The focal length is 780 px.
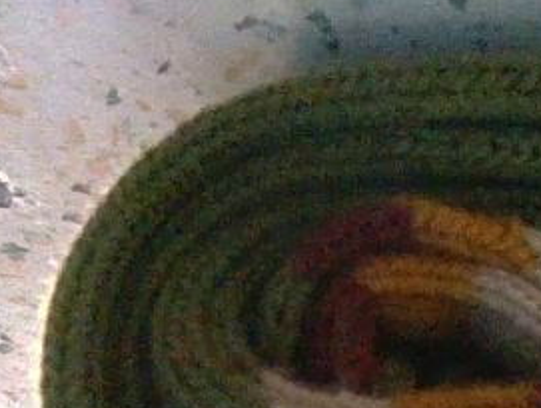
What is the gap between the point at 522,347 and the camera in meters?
0.062

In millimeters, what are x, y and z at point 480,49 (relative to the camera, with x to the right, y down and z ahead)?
(17, -12, 61)

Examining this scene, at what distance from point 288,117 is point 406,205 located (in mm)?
12

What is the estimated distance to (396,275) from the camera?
0.063 m

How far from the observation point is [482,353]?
0.210 ft

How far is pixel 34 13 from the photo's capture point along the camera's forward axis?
0.063 meters

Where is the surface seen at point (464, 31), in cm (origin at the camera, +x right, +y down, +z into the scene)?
(1.5, -1.3, 6.0)

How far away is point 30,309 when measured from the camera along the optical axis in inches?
3.74

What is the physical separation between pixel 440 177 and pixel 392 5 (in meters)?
0.015

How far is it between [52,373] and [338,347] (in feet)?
0.072

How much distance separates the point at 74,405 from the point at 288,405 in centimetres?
1.6

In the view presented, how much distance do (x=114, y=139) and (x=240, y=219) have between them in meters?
0.015

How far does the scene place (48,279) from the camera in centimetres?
9.0

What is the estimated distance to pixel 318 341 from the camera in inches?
2.44

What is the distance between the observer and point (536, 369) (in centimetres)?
6.2

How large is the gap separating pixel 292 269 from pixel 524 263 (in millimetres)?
19

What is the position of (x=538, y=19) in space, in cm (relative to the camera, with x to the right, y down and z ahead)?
(2.0, -1.4, 5.9)

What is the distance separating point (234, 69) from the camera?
2.57 inches
